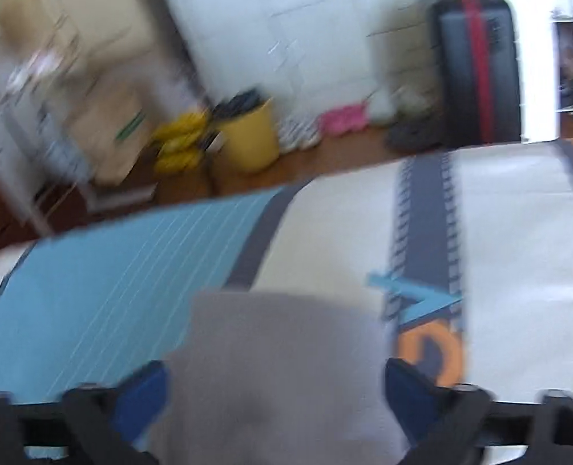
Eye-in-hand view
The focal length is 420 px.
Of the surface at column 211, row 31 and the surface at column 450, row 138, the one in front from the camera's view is the surface at column 450, row 138.
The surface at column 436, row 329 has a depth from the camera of 0.29 metres.
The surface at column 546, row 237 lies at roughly 0.32 metres from the camera.
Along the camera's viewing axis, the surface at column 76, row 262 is 0.58 metres out.
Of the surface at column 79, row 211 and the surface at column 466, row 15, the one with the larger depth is the surface at column 79, row 211.
